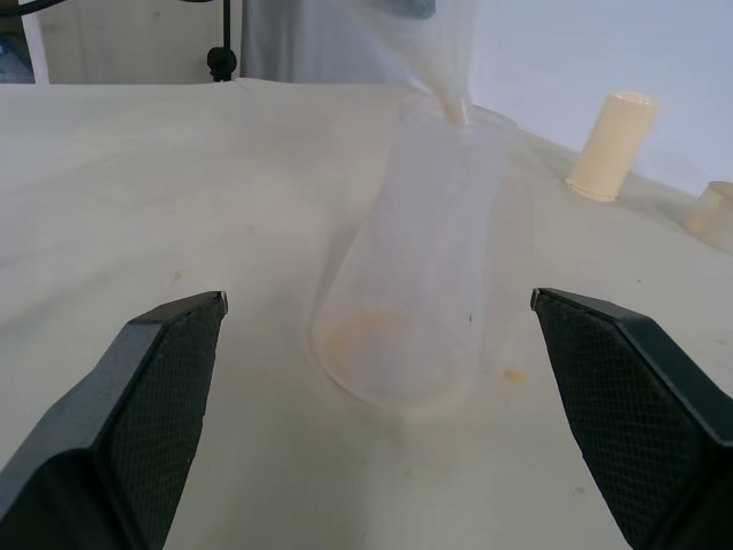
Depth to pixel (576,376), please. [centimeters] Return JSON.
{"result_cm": 8.5}
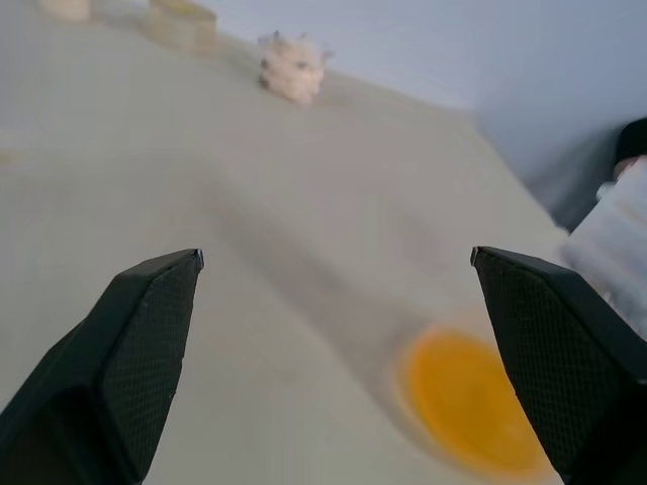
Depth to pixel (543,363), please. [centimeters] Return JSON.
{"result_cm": 7.3}
